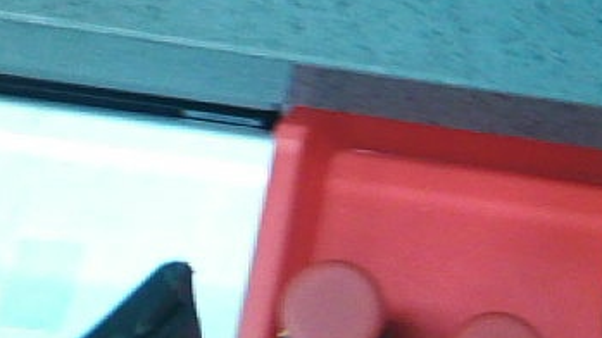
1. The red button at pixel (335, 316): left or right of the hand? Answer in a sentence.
The answer is left.
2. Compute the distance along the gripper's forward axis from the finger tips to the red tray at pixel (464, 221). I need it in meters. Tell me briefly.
Still 0.261 m.
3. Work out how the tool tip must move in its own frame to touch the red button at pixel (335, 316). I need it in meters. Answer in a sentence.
You'd move 0.025 m to the left, 0.114 m down and 0.160 m forward.
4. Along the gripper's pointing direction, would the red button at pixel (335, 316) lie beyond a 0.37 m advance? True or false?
False
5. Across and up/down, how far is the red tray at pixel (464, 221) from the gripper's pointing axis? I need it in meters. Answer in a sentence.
To center the red tray at pixel (464, 221) on the tool axis, the gripper moves 0.030 m to the right and 0.133 m down.
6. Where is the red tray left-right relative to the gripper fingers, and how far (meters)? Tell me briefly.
From here, 0.030 m to the right.
